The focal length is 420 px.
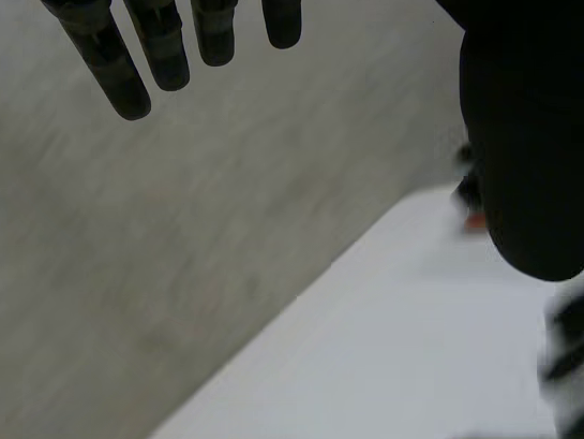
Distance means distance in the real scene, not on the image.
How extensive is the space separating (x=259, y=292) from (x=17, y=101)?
0.457 meters

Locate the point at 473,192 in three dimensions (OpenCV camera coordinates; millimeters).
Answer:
(251, -37, 577)

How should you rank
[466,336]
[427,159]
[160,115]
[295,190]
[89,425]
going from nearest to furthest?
[466,336] → [89,425] → [160,115] → [295,190] → [427,159]

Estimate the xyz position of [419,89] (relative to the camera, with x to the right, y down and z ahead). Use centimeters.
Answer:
(32.5, -33.1, 106.1)

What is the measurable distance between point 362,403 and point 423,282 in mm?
209

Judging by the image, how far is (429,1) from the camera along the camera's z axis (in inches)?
44.53

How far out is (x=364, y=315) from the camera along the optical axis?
0.582 m

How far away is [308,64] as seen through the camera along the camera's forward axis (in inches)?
33.89

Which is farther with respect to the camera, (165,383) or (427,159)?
(427,159)

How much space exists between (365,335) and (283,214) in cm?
31.4

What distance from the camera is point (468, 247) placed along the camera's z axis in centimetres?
59.4

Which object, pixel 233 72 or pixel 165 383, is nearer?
pixel 165 383

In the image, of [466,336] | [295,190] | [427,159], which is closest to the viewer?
[466,336]

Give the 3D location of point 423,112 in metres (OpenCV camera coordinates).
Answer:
(0.335, -0.273, 1.059)

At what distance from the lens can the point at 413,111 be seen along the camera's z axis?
103.7 centimetres

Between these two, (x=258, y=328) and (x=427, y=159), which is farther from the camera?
(x=427, y=159)

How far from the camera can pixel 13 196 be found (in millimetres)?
548

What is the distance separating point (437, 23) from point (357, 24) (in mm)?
325

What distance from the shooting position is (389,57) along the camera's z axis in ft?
3.312

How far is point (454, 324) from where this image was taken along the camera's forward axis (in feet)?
1.507

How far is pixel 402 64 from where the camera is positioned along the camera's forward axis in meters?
1.033

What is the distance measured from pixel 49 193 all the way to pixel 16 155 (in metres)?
0.063

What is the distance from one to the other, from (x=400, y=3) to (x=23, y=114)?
906 mm
